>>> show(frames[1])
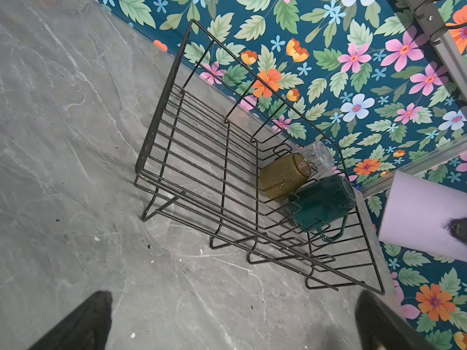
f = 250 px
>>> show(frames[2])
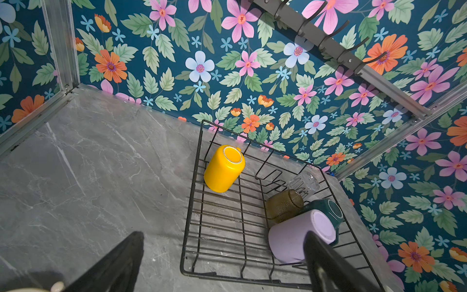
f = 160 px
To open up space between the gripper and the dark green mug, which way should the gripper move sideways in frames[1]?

Left.

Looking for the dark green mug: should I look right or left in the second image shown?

Right.

